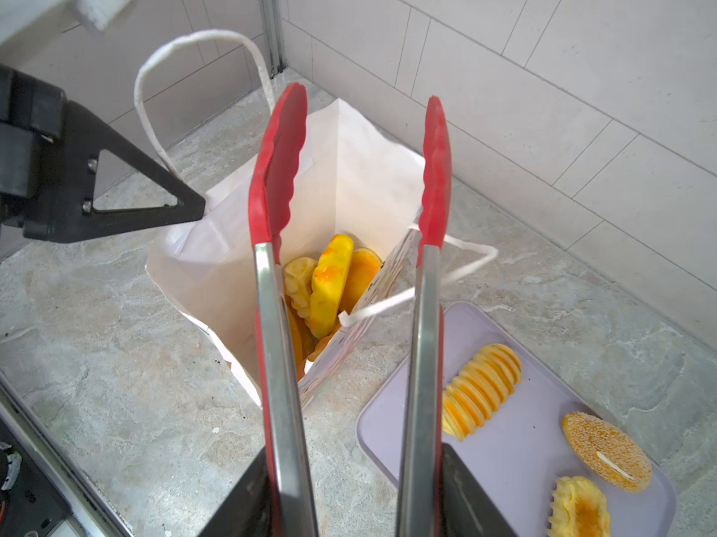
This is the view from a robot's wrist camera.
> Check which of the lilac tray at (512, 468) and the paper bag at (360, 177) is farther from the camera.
The lilac tray.
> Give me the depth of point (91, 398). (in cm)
About 38.6 centimeters from the camera.
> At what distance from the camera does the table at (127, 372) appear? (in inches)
Depth: 15.9 inches.
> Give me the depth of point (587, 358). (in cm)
Maybe 47.7 centimeters.
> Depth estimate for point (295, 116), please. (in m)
It's roughly 0.138 meters from the lens.
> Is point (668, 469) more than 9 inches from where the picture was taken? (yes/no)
yes
